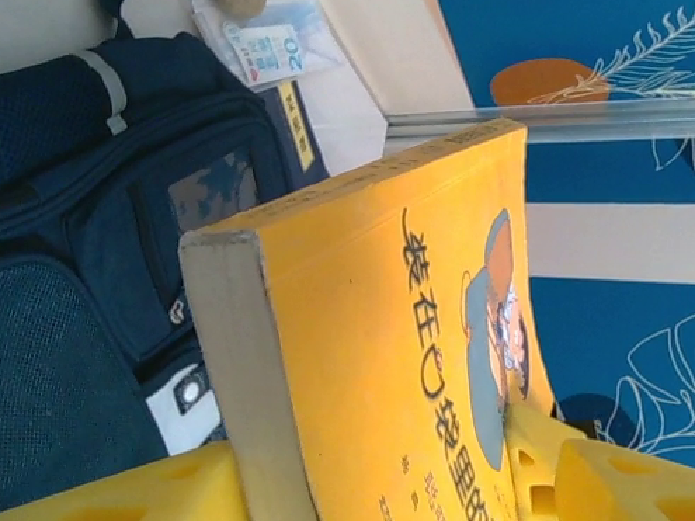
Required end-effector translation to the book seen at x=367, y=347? 7 millimeters left, 17 millimeters up and 10 millimeters forward, relative to the hand.
